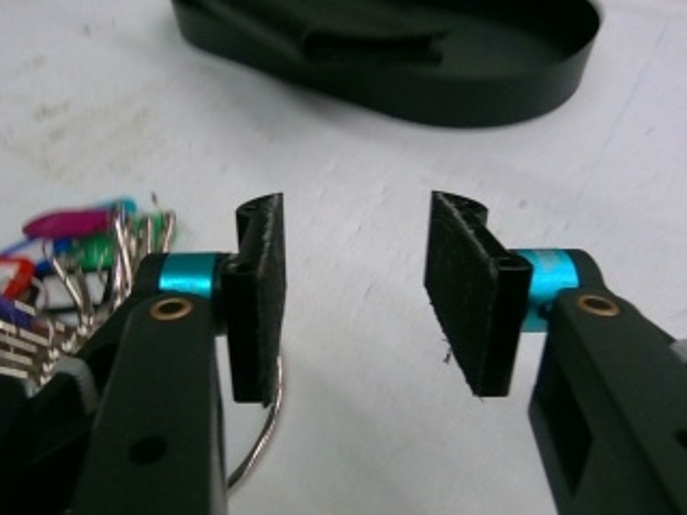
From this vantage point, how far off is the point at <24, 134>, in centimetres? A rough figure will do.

approx. 26 centimetres

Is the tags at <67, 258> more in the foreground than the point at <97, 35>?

yes

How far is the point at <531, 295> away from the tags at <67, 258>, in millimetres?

approx. 174 millimetres

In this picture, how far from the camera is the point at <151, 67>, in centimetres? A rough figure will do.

approx. 30 centimetres

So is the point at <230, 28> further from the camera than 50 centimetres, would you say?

no

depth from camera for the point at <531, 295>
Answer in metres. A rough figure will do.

approx. 0.09 metres

